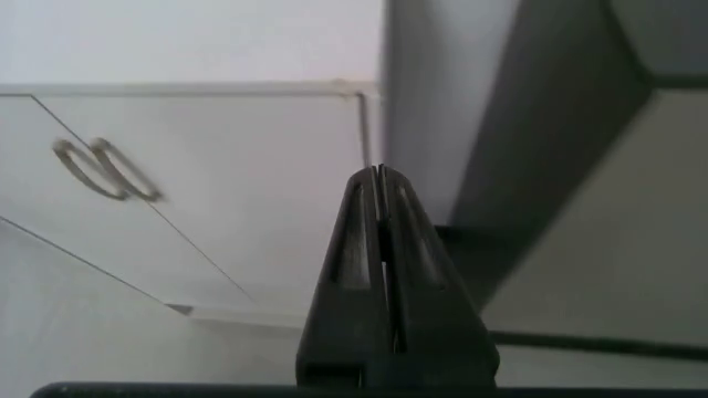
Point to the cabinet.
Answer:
[245, 189]

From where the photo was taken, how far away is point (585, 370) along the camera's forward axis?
831mm

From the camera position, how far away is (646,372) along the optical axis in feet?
2.697

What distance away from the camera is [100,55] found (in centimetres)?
35.2

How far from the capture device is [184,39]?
34.6cm

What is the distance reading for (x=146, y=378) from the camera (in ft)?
2.818

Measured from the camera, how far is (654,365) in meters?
0.828

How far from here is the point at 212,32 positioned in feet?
1.145
